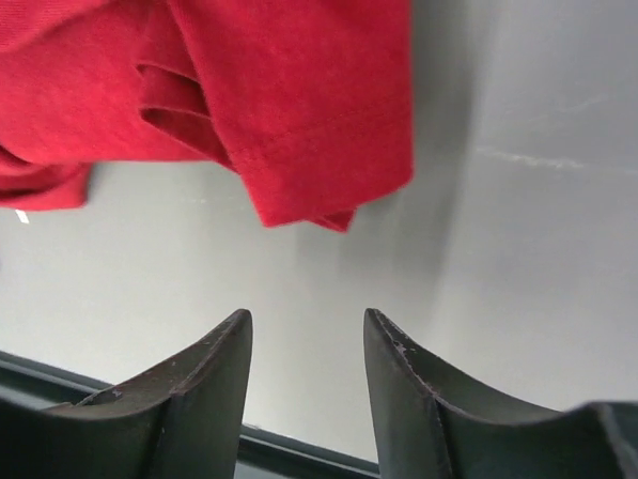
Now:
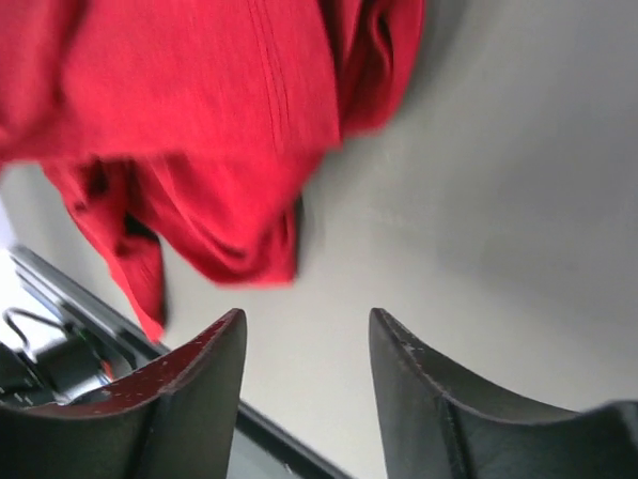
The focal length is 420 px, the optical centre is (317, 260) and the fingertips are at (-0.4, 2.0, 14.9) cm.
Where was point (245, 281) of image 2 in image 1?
[15, 200]
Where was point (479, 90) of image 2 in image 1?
out of view
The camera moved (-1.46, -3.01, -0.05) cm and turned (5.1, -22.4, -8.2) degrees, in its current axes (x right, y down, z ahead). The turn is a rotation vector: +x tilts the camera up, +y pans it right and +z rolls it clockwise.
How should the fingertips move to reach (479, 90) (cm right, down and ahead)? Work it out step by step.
In image 1: out of view, so can't triangulate
Depth by eye: about 13.3 cm
Right of the camera = (x - centre x) * depth / focal length = (479 - 317) * 13.3 / 420 = 5.1 cm
Down from the camera = (y - centre y) * depth / focal length = (90 - 260) * 13.3 / 420 = -5.4 cm
From the fingertips = (right, down, depth) - fingertips = (5.1, -5.4, 13.3) - (-0.4, 2.0, 14.9) = (5.5, -7.4, -1.6) cm
Between the fingers? no
